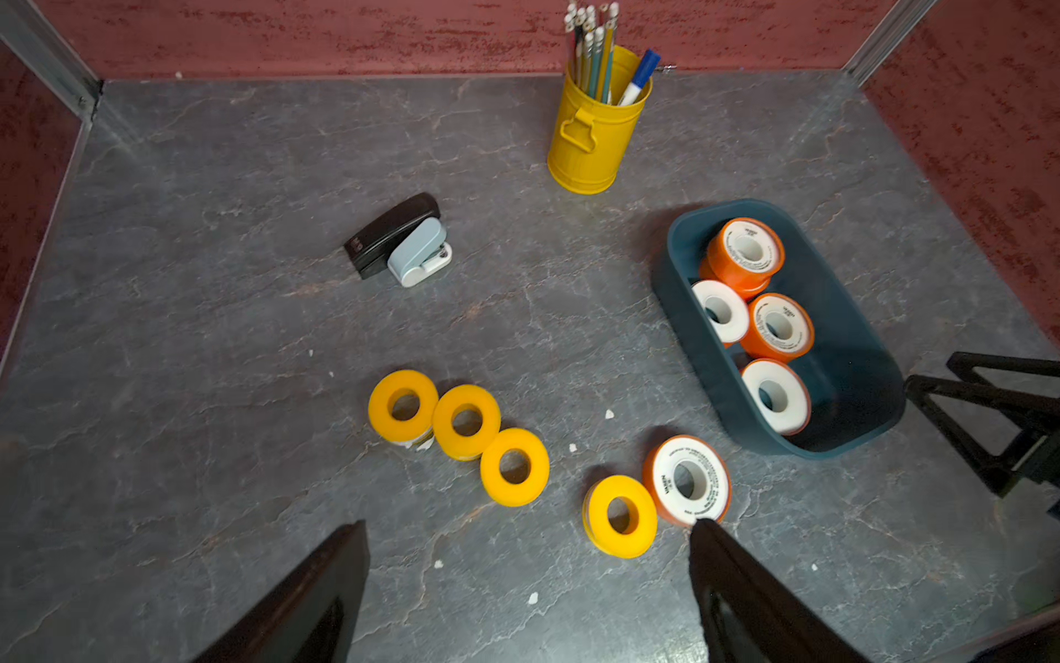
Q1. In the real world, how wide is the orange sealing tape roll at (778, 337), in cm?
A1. 7.1 cm

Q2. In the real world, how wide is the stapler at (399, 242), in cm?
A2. 9.6 cm

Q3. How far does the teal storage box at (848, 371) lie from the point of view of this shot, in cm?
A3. 38.0 cm

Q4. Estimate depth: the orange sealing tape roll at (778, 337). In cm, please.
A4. 41.6 cm

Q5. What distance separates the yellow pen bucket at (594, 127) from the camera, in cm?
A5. 38.6 cm

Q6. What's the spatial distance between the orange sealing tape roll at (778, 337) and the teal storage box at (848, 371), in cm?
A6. 6.7 cm

